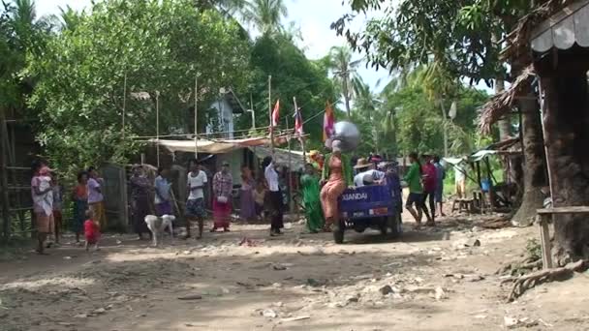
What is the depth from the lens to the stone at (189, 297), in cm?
742.8
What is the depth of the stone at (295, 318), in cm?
617.2
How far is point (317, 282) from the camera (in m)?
8.06
